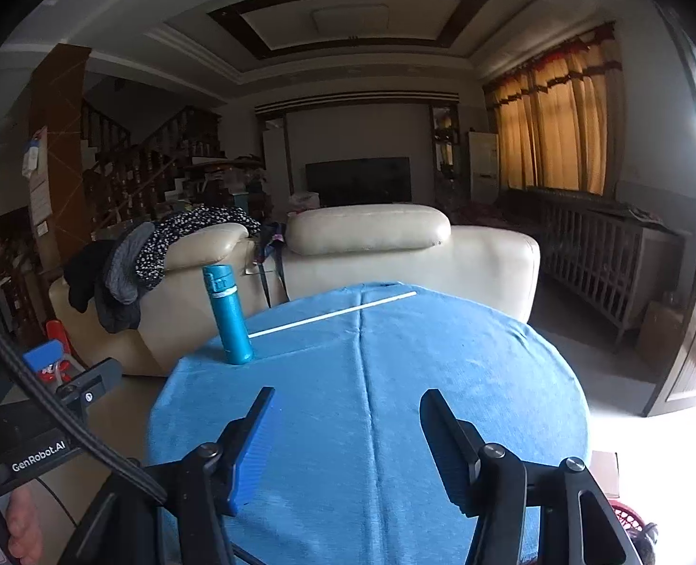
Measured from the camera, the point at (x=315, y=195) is 3.116 metres away.
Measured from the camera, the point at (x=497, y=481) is 0.059 metres away.
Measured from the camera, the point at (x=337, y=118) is 4.311 metres away.
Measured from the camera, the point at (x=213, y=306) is 0.561 metres away.
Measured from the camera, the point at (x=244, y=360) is 0.606 metres away.
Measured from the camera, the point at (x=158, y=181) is 2.822 metres away.
